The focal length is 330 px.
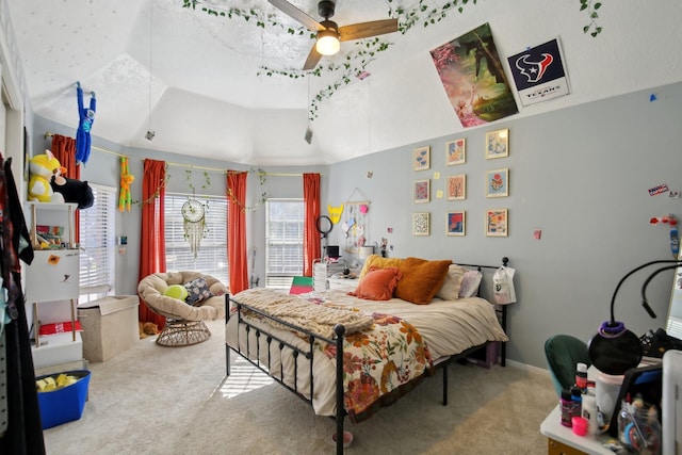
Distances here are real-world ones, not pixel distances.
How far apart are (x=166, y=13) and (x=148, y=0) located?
158 mm

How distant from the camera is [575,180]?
3.04m

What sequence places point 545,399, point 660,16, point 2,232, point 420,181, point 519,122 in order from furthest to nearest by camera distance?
point 420,181
point 519,122
point 545,399
point 660,16
point 2,232

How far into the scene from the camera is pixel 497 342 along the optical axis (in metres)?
3.46

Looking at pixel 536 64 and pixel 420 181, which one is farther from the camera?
pixel 420 181

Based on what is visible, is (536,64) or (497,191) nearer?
(536,64)

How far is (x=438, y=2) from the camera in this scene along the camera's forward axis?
2727 millimetres

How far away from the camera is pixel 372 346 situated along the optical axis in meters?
2.10

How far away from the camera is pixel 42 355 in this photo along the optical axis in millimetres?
2613

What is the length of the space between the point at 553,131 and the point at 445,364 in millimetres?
2373

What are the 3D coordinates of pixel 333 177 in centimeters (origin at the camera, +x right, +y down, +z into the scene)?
(-14, -86, 572)

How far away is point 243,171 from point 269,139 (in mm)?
754

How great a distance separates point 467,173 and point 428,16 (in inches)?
65.3

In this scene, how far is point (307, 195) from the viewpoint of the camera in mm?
5816

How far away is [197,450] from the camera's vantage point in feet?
7.02

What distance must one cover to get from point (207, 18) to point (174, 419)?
10.8 feet

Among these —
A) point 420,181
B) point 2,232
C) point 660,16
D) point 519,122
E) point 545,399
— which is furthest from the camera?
point 420,181

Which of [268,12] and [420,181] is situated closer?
[268,12]

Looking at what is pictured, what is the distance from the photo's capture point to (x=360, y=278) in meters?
3.82

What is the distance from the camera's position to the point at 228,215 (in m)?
5.60

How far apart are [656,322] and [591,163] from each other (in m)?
1.37

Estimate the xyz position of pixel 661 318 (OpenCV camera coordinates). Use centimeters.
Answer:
(247, 70, 259)

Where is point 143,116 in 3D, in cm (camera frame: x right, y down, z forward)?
(-259, -145, 439)
